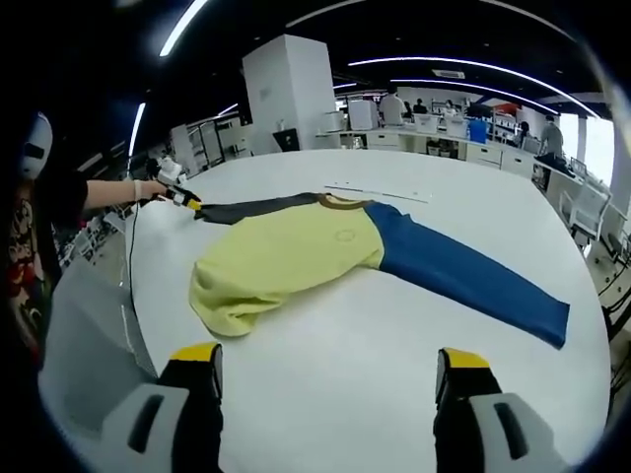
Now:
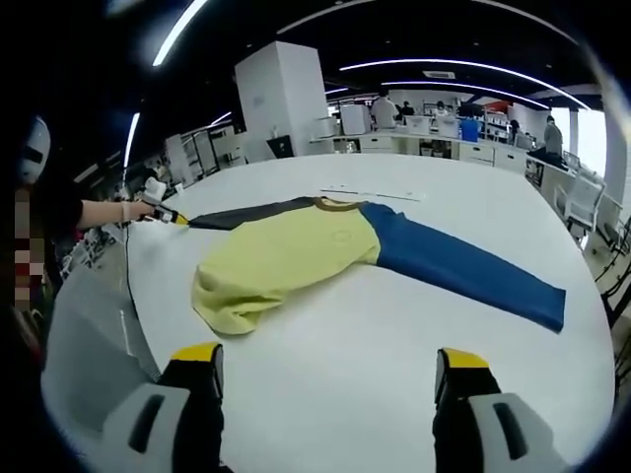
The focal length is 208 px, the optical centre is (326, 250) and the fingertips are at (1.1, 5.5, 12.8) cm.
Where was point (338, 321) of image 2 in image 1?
[338, 327]
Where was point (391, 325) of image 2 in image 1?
[392, 334]
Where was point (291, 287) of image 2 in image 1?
[291, 289]
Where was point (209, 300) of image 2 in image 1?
[206, 299]
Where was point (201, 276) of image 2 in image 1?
[199, 273]
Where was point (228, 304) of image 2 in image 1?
[225, 304]
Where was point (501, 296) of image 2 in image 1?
[505, 308]
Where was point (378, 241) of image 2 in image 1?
[381, 244]
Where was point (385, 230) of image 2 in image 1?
[389, 231]
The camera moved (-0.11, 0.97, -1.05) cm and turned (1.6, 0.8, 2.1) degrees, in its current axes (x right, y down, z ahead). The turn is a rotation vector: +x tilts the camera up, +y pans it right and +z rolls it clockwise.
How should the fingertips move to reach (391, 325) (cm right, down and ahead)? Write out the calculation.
Same point in image 1: (392, 334)
Lens distortion: too large to triangulate
Depth by eye ≈ 20.7 cm
Right of the camera ≈ 7.1 cm
Down from the camera ≈ 8.2 cm
Offset = (right, down, depth) − fingertips = (7.1, 8.2, 20.7) − (1.1, 5.5, 12.8) = (6.0, 2.7, 7.9) cm
Would the fingertips close on that exact spot? no
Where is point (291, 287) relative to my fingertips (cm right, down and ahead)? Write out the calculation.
Same point in image 1: (291, 289)
Lens distortion: small
Corrected for the turn = (291, 289) rotated by (-1.6, -0.8, -2.1) degrees = (289, 296)
Parallax in y = 296 − 287 = 9 px, too small to triangulate
Depth by eye ≈ 25.2 cm
Right of the camera = (x − centre x) × depth ÷ focal length = (291 − 326) × 25.2 ÷ 208 = -4.2 cm
Down from the camera = (y − centre y) × depth ÷ focal length = (287 − 250) × 25.2 ÷ 208 = 4.5 cm
Offset = (right, down, depth) − fingertips = (-4.2, 4.5, 25.2) − (1.1, 5.5, 12.8) = (-5.3, -1.0, 12.4) cm
Would the fingertips close on that exact spot? no
